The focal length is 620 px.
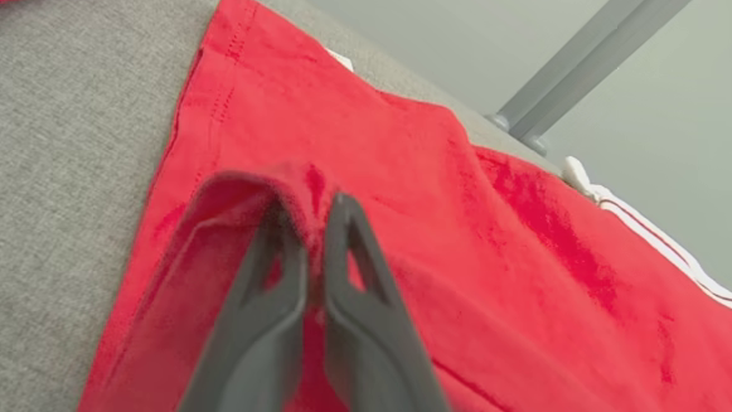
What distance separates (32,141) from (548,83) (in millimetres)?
614

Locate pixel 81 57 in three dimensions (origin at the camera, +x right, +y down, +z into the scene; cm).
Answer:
(-10.2, -5.4, 20.8)

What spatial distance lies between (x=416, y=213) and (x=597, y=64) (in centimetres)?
50.1

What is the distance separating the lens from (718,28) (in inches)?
25.96

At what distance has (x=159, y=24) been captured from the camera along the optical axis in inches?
9.75

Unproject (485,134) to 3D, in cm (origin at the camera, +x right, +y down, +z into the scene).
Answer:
(7.4, -4.5, 39.3)

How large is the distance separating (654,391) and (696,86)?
518 mm

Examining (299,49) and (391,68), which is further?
(391,68)

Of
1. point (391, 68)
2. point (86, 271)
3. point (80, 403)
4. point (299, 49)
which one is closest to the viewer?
point (80, 403)

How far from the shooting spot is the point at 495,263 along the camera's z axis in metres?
0.275

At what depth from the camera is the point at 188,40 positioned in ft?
0.829

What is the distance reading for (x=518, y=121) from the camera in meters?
0.729

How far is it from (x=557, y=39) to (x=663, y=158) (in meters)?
0.214

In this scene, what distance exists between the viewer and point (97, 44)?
0.716ft

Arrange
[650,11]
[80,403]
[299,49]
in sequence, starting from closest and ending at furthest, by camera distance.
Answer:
[80,403], [299,49], [650,11]

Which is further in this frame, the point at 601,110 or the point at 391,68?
the point at 601,110

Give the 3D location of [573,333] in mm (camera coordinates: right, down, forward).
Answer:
(85, 52, 267)

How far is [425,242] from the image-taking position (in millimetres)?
251

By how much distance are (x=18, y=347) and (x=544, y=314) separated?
0.661ft

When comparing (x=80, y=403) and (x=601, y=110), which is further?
(x=601, y=110)

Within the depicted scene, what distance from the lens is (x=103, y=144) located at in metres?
0.190

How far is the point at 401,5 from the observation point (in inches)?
25.12

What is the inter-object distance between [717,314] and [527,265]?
145mm
